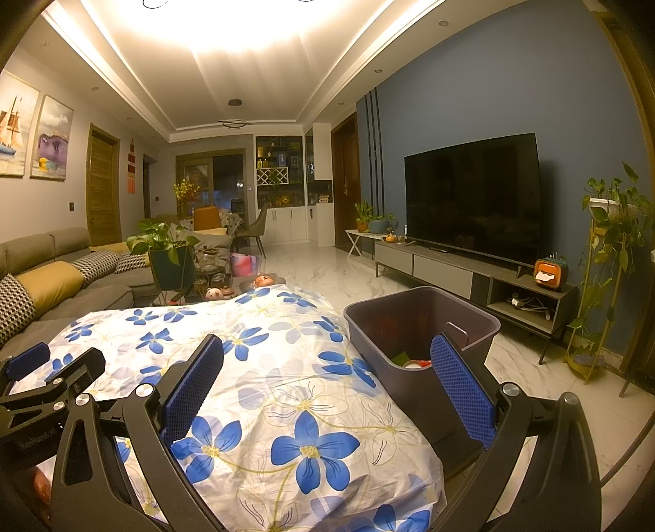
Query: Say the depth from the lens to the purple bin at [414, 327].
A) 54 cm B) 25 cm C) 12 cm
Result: A)
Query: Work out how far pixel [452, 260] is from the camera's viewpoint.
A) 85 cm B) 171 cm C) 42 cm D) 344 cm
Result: B)
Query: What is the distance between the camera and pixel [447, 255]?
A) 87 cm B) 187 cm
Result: B)
